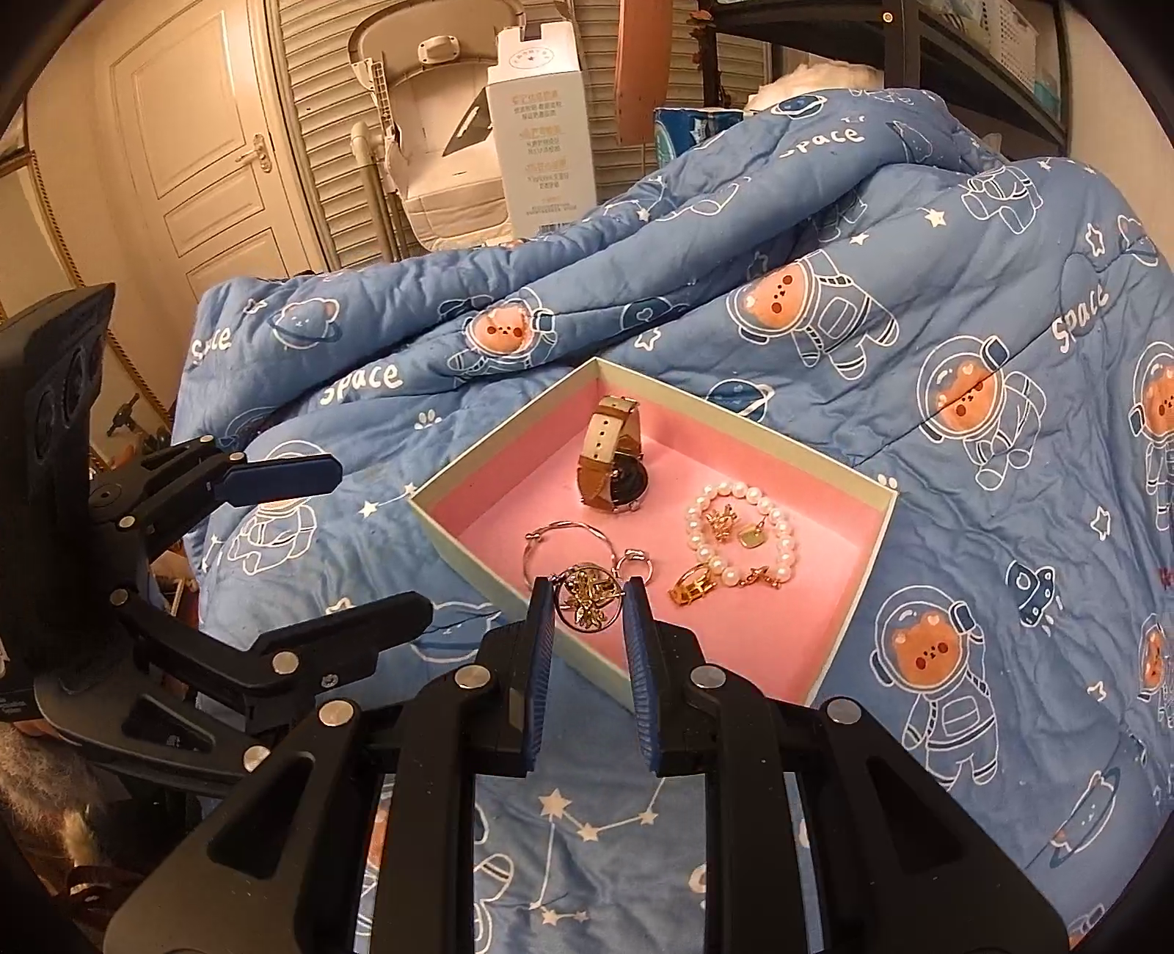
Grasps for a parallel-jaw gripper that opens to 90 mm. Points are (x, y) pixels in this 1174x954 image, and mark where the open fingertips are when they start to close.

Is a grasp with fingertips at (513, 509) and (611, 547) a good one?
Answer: No

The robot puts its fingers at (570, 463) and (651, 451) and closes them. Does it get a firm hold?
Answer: Yes

